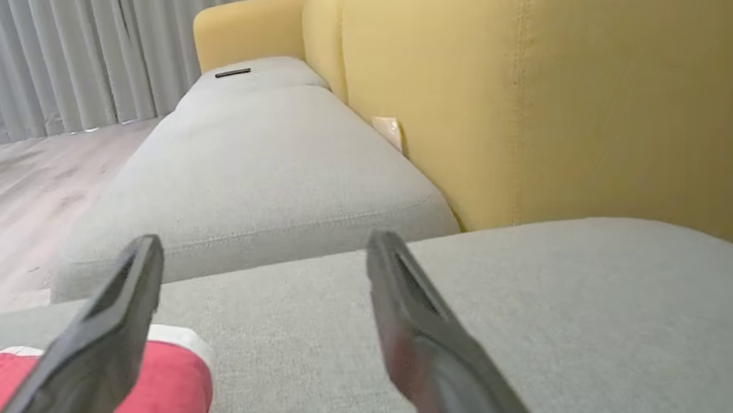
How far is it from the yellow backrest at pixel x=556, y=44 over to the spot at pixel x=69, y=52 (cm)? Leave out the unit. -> 370.1
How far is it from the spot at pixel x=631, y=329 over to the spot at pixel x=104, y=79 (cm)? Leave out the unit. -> 384.6
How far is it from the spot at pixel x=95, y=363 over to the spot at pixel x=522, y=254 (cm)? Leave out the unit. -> 42.0
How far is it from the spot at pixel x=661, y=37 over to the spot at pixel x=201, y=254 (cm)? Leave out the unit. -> 55.6
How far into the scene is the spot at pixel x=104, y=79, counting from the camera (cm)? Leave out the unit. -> 343.1
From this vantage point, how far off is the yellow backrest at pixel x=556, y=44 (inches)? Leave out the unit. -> 22.4
